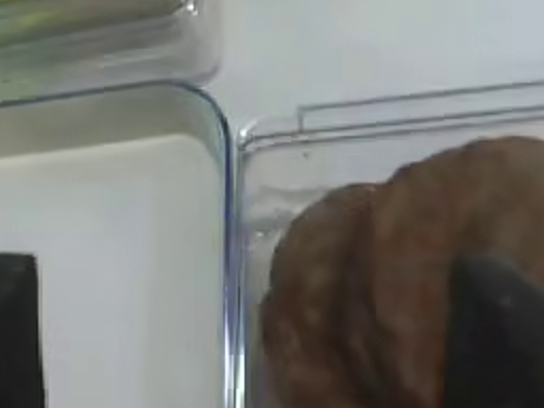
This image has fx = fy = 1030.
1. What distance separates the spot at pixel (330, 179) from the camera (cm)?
Approx. 36 cm.
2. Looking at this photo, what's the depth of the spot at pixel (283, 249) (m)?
Approx. 0.32 m.
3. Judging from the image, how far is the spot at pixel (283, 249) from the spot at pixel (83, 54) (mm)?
Approx. 119 mm.
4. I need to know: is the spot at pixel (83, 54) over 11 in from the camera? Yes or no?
Yes.
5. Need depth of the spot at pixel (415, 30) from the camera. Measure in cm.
Approx. 38 cm.
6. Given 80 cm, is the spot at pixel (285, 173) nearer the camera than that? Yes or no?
Yes.
